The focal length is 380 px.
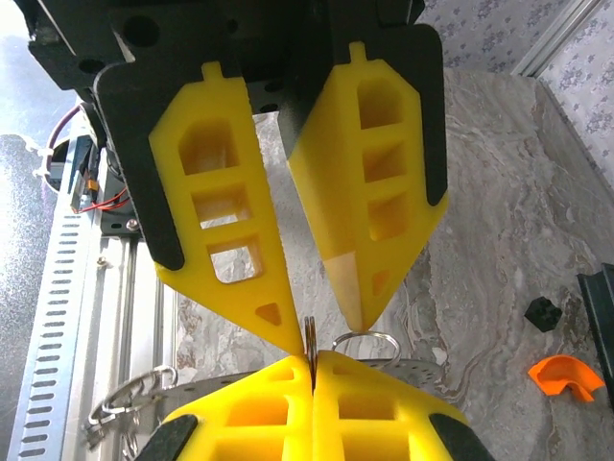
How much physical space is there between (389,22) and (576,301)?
582 mm

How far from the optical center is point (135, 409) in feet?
1.105

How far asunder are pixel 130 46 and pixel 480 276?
20.28 inches

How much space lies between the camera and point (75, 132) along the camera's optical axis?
0.471m

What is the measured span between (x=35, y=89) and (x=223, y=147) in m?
0.551

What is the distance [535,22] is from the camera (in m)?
0.730

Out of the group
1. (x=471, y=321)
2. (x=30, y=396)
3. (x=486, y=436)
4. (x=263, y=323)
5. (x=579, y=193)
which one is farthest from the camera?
(x=579, y=193)

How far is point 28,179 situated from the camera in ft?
1.397

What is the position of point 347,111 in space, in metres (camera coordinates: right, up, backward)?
(0.008, 0.025, -0.080)

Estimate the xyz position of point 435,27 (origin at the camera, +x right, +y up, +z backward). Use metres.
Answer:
(0.242, 0.388, -0.709)

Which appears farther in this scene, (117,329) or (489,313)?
(489,313)

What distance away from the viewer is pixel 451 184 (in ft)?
1.872

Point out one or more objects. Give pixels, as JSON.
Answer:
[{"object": "key", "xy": [309, 331]}]

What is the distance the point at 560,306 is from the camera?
0.506 metres

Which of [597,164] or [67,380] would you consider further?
[597,164]

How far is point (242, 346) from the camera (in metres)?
0.390

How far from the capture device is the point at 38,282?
1.238 feet

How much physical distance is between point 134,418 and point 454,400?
32.8 cm
